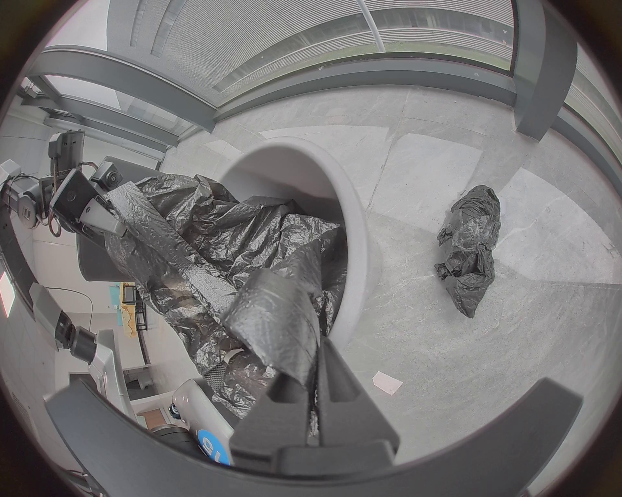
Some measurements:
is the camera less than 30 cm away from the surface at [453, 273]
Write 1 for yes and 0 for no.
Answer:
1
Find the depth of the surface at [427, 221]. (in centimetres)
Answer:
Maybe 25.8 cm.
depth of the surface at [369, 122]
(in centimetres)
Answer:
The surface at [369, 122] sits about 32.8 cm away.
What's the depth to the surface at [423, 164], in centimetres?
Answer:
The camera is 26.4 cm from the surface at [423, 164].
